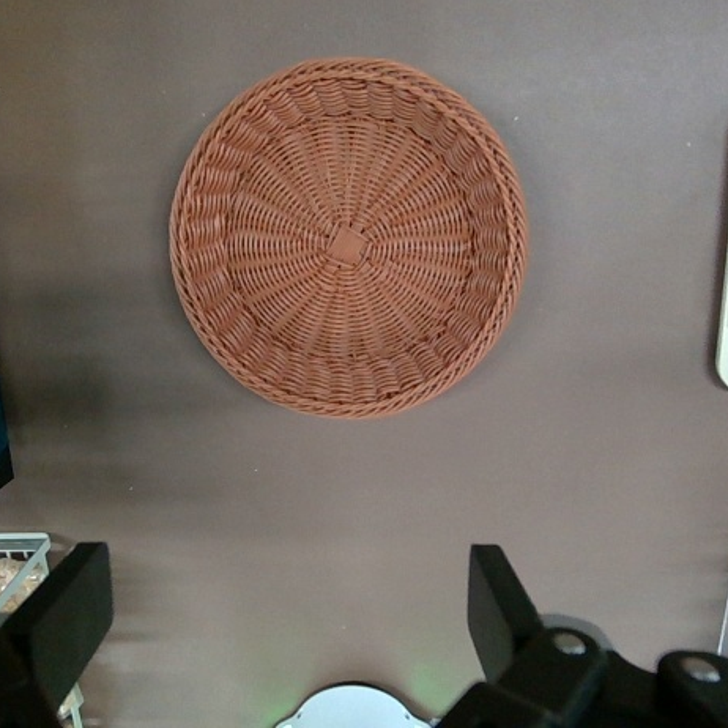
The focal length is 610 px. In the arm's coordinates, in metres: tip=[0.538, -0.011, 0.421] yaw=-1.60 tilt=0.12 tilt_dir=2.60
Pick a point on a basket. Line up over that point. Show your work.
Basket: at (352, 230)
Where the gripper would land: (350, 294)
Offset right in the image ≈ 0.002 m
Offset up in the image ≈ 0.057 m
Image right, in the arm's axes = (cos(yaw), sin(yaw)) = (cos(-1.60), sin(-1.60)) = (-0.029, -1.000)
Image up, in the arm's axes = (-sin(yaw), cos(yaw)) = (1.000, -0.029)
Move = offset right × image right + offset up × image up = 0.002 × (-0.029, -1.000) + 0.057 × (1.000, -0.029) = (0.057, -0.004) m
Target = tip + move = (0.538, -0.011) + (0.057, -0.004) = (0.595, -0.015) m
Distance to move = √(0.057² + (-0.004)²) = 0.057 m
Lined up before the move (within 0.02 m)? 0.057 ≥ 0.02, so no
